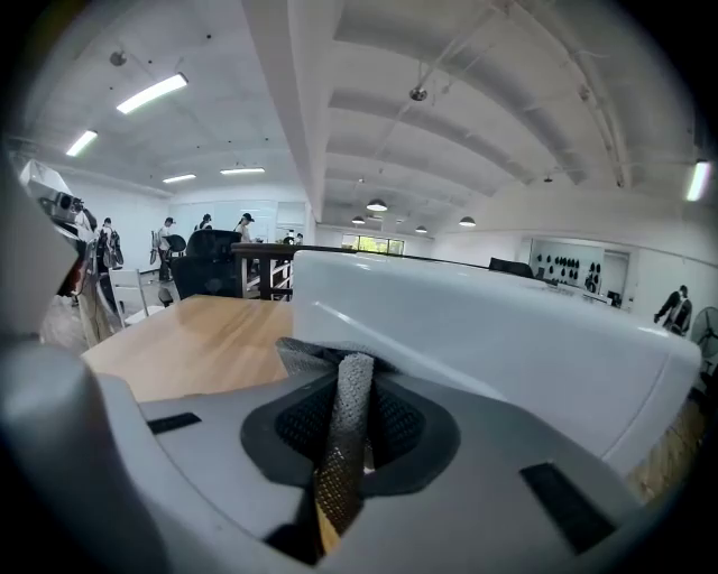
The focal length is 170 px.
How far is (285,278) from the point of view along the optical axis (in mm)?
2116

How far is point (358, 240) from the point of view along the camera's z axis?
5.918 metres

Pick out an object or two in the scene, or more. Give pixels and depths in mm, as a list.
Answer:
- grey cloth (342, 432): 77 mm

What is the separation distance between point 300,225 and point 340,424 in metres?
5.711

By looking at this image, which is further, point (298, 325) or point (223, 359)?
point (223, 359)

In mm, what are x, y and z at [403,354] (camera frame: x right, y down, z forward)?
(24, 38, 87)

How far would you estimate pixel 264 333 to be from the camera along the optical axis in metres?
0.470

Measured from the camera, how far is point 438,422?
47 mm

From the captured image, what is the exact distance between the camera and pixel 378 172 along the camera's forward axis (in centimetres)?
432.1

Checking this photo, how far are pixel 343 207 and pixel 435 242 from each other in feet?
12.798

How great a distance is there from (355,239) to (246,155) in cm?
429.3

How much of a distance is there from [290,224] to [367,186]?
279.4 cm

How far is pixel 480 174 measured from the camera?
141.37 inches

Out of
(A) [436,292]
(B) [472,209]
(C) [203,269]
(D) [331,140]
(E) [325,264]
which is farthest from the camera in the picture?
(B) [472,209]

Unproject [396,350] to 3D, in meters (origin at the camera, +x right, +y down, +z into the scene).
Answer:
(0.021, 0.037, 0.090)

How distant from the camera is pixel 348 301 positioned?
128mm

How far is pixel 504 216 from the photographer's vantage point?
4.069 meters

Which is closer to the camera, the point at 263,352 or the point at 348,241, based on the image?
the point at 263,352
